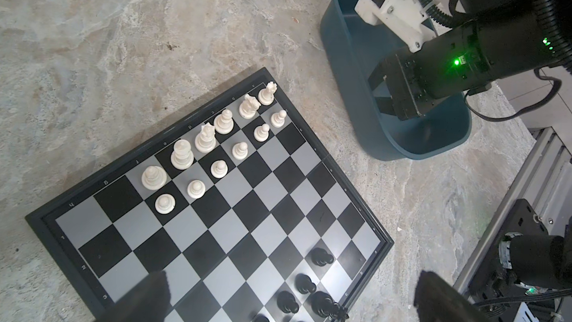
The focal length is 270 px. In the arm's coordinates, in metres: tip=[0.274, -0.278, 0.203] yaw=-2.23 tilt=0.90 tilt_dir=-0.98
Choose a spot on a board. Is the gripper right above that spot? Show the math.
Board: at (231, 245)
Where the gripper would land: (218, 263)
Offset right in the image ≈ 0.011 m
Offset up in the image ≈ 0.014 m
Image right, in the arm's axes = (cos(yaw), sin(yaw)) = (cos(-2.23), sin(-2.23)) = (-0.612, -0.790)
Image up, in the arm's axes = (-sin(yaw), cos(yaw)) = (0.790, -0.612)
Move = offset right · image right + offset up · image up = 0.011 · (-0.612, -0.790) + 0.014 · (0.790, -0.612) = (0.004, -0.017) m
Goal = tip + move = (0.274, -0.278) + (0.004, -0.017) = (0.278, -0.295) m
Distance to move = √(0.004² + (-0.017)²) = 0.017 m
Lined up (within 0.02 m)? 0.017 < 0.02, so yes
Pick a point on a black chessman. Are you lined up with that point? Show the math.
Black chessman: at (327, 308)
Where the gripper would land: (218, 263)
Offset right in the image ≈ 0.109 m
Offset up in the image ≈ -0.042 m
Image right, in the arm's axes = (cos(yaw), sin(yaw)) = (cos(-2.23), sin(-2.23)) = (-0.612, -0.790)
Image up, in the arm's axes = (-sin(yaw), cos(yaw)) = (0.790, -0.612)
Move = offset right · image right + offset up · image up = 0.109 · (-0.612, -0.790) + (-0.042) · (0.790, -0.612) = (-0.100, -0.060) m
Goal = tip + move = (0.274, -0.278) + (-0.100, -0.060) = (0.174, -0.338) m
Distance to move = √((-0.100)² + (-0.060)²) = 0.117 m
Lined up (within 0.02 m)? 0.117 ≥ 0.02, so no
